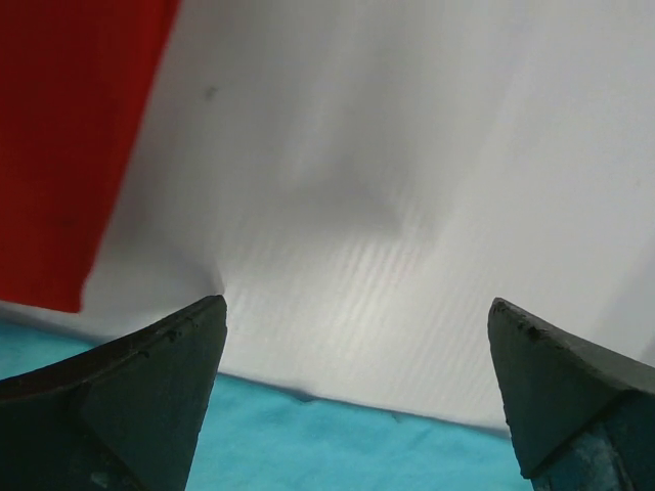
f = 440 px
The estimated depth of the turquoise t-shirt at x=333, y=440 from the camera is 20.1 centimetres.
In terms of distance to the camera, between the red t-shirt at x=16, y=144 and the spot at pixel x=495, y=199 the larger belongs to the spot at pixel x=495, y=199.
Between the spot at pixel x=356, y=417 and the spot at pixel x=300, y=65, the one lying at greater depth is the spot at pixel x=356, y=417.
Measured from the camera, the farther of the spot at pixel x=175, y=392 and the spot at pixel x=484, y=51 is the spot at pixel x=484, y=51.
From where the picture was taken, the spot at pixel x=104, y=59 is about 11.1 centimetres away.
